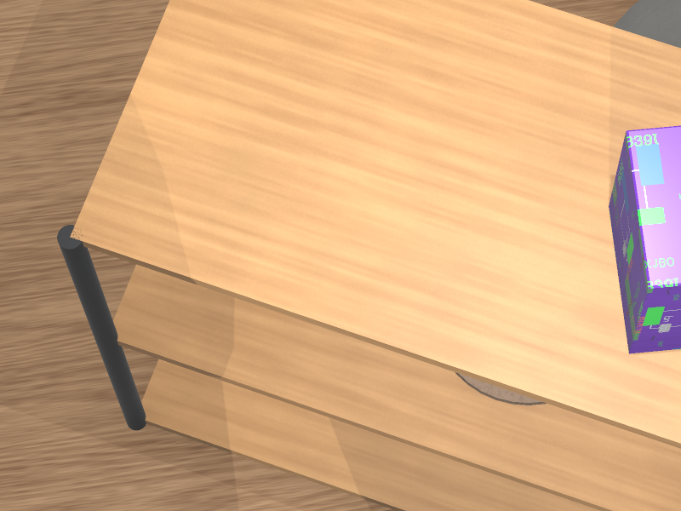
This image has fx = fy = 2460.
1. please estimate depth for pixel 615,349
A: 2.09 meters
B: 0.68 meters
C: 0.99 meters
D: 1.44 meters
C
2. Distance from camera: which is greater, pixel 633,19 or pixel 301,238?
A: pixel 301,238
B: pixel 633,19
B
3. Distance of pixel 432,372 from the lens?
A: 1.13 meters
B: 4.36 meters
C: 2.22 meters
A
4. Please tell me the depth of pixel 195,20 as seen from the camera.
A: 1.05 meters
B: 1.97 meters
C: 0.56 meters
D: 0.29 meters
A
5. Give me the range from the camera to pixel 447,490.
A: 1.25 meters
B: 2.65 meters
A
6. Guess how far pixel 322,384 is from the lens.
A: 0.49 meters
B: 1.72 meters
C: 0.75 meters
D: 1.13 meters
D
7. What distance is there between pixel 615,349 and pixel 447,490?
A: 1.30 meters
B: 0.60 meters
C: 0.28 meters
C
